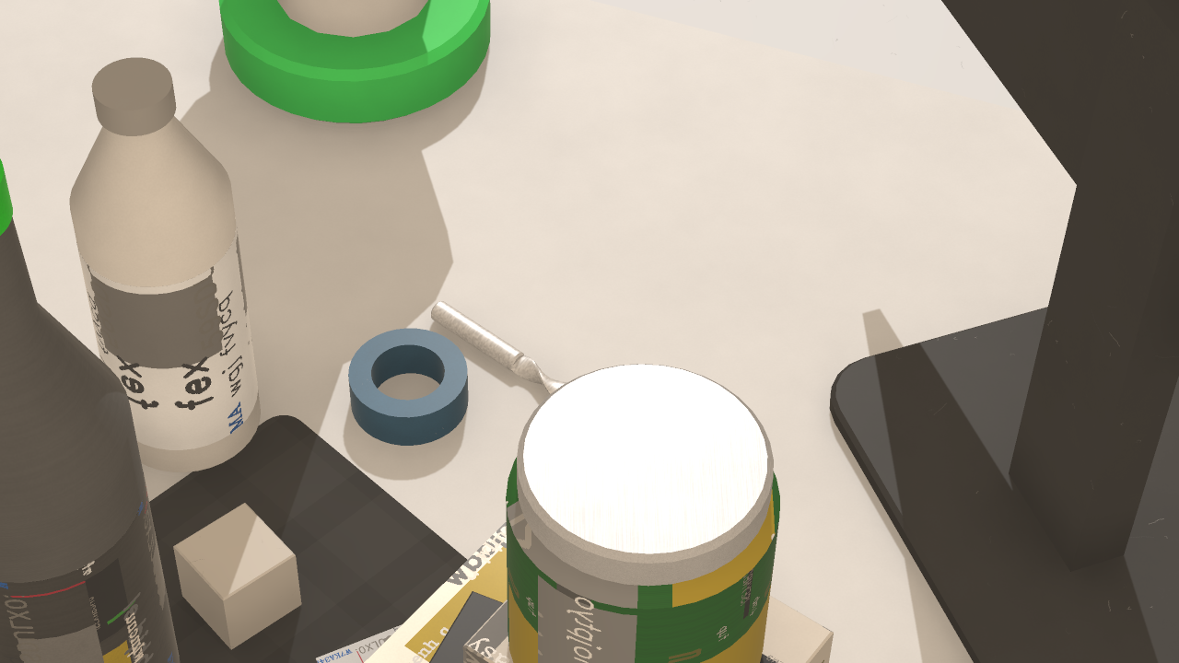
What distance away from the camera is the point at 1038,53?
3.082 feet

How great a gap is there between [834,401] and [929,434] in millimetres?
44

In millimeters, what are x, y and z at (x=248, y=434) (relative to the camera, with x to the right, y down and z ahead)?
(-147, 44, 1017)

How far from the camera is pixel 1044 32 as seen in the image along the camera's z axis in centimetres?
93.0

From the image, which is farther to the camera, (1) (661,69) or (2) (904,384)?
(1) (661,69)

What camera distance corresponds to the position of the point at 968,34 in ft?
3.266

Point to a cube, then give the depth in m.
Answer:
(238, 575), 0.930 m

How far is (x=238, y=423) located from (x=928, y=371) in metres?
0.303

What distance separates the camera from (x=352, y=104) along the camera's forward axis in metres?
1.146

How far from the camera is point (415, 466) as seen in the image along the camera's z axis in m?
1.015

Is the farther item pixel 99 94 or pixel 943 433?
pixel 943 433

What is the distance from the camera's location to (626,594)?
27.57 inches

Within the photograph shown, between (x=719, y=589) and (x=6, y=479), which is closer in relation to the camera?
(x=719, y=589)

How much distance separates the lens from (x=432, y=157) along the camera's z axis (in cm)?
114.5

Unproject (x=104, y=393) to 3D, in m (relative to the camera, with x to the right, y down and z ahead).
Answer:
(-0.159, 0.020, 0.774)

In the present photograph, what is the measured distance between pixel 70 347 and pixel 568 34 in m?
0.499

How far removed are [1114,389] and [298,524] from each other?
0.341 metres

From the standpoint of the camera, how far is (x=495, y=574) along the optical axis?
92.7 cm
